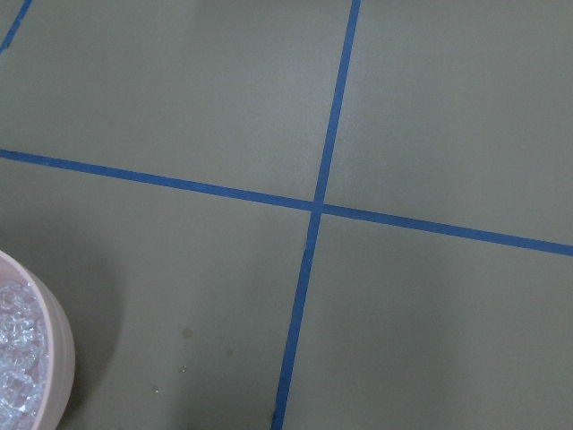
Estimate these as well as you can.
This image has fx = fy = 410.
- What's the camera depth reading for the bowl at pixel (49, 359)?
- About 28.2 cm.
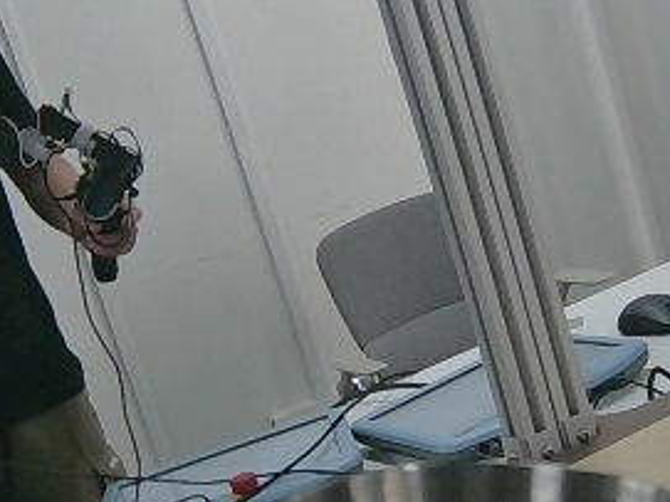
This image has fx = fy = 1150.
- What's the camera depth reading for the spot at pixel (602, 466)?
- About 73.6 cm.
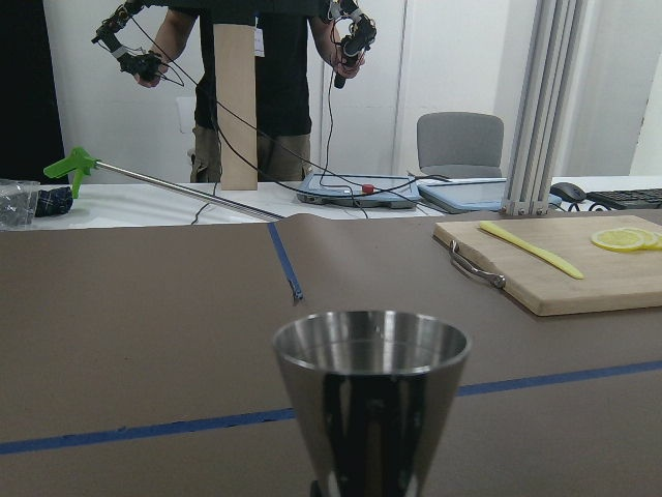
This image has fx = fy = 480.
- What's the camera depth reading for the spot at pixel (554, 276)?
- About 49.3 cm.
